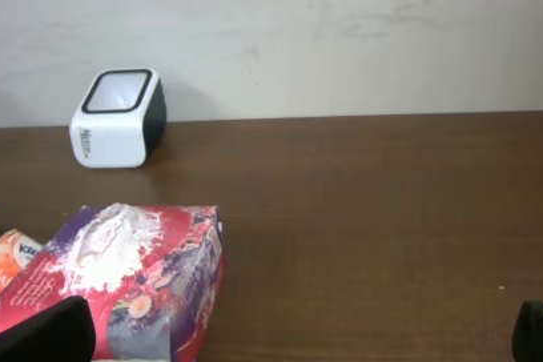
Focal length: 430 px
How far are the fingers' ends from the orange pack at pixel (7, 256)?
30.3 centimetres
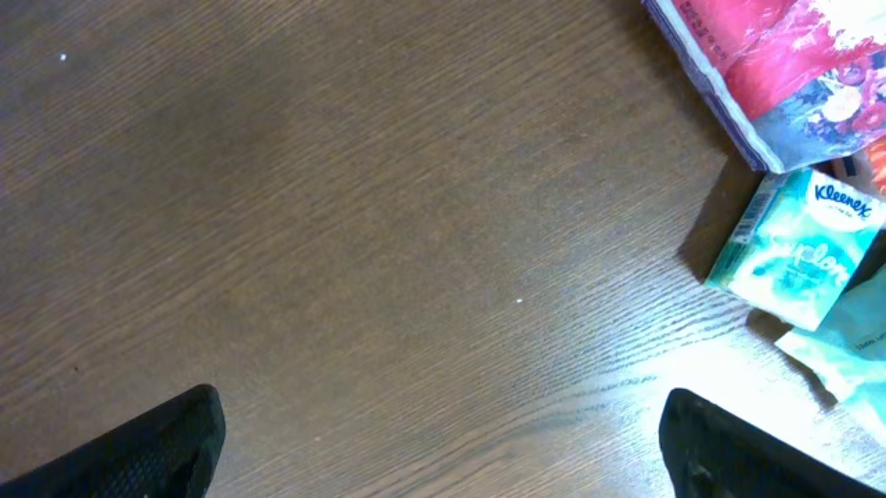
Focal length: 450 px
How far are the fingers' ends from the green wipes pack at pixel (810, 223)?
23.3 centimetres
